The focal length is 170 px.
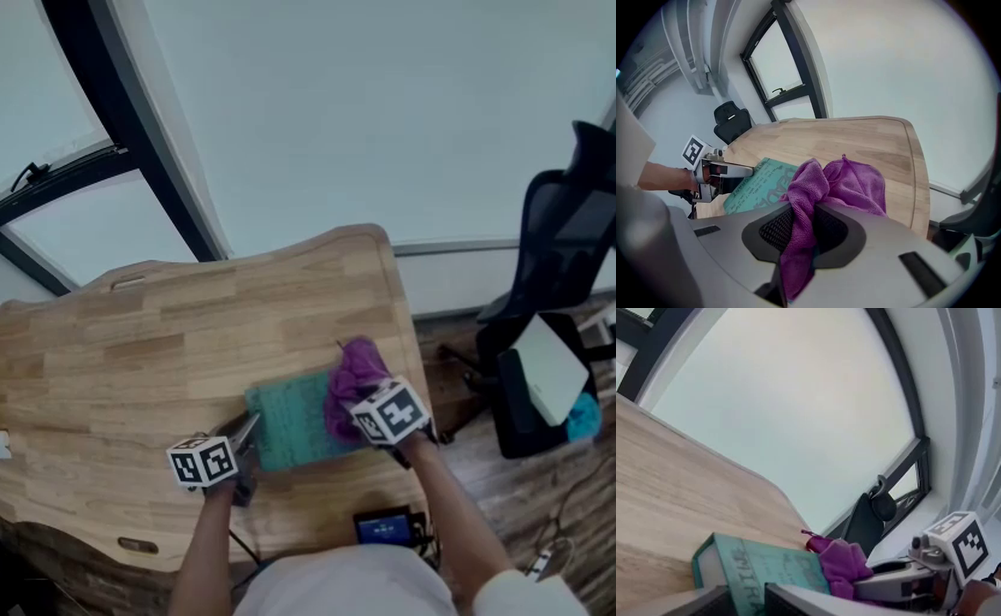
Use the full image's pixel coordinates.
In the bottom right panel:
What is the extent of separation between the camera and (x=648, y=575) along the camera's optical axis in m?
0.059

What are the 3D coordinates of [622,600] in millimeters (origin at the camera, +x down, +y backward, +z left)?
(69, -36, 90)

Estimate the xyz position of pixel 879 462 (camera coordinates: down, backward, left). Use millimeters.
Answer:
(-6, -1337, -516)

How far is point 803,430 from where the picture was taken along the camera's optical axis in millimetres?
917

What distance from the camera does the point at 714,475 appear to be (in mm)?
264

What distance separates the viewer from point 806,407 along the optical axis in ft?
2.870

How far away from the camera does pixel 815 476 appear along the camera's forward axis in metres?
1.085

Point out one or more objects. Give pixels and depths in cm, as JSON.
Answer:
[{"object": "book", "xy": [765, 570], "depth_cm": 11.7}]

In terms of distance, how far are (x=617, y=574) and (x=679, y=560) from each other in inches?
1.88

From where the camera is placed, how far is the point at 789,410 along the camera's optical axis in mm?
839

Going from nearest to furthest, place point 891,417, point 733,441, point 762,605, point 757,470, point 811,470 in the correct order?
point 762,605, point 733,441, point 757,470, point 811,470, point 891,417

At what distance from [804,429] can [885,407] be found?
574mm

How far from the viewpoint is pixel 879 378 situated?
1.024 metres

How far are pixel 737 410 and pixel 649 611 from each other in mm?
777

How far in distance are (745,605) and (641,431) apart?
0.904ft

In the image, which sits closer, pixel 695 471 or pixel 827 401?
pixel 695 471

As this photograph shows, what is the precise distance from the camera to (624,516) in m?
0.074

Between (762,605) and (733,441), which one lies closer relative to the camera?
(762,605)
